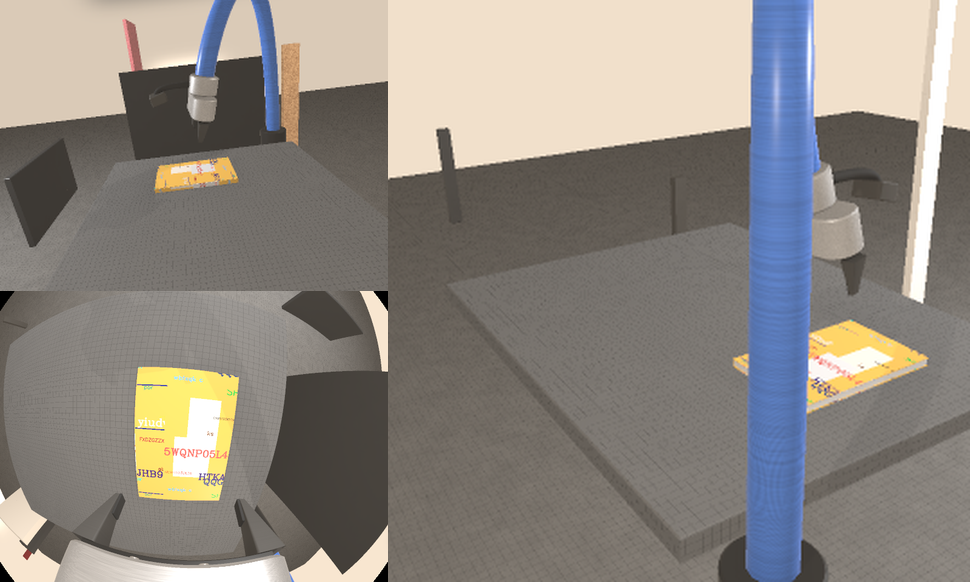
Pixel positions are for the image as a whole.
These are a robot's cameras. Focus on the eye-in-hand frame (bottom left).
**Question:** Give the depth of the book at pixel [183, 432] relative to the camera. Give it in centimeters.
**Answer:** 19.9 cm.

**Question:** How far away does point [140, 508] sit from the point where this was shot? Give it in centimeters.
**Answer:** 24.3 cm.

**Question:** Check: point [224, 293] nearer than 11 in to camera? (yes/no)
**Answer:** No.

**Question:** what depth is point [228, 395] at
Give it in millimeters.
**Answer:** 191 mm.

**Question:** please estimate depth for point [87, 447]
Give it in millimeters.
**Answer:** 202 mm.

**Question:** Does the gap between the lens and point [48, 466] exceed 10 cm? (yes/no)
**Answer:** Yes.

